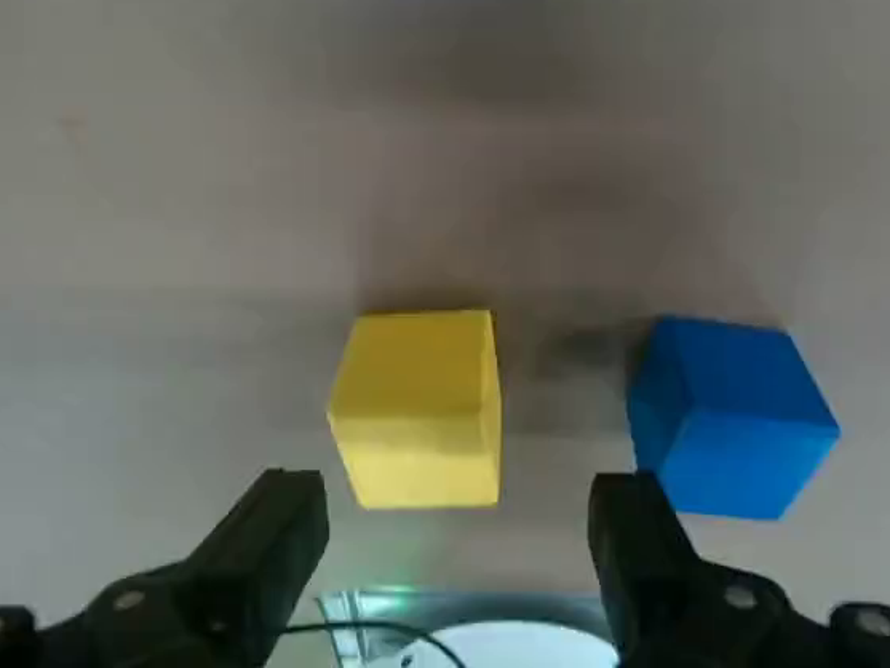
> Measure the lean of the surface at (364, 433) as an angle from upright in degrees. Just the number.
86
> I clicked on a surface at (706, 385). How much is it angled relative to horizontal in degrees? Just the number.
89
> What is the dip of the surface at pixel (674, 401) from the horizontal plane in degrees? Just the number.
87
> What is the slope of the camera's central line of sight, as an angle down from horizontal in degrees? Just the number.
50
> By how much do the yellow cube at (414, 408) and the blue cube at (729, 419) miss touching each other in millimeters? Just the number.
48
